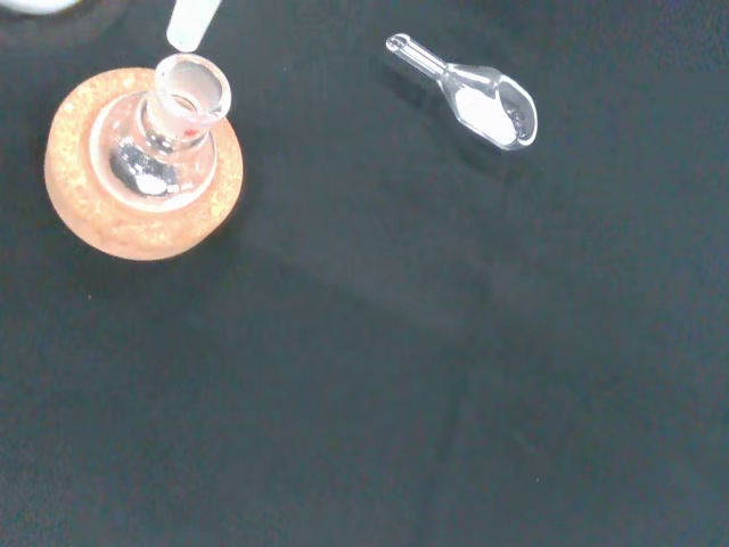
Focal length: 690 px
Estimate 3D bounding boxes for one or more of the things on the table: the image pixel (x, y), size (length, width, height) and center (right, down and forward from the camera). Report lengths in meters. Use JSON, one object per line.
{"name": "clear glass scoop", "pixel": [492, 105], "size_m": [0.105, 0.032, 0.019], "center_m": [0.060, -0.107, 0.415]}

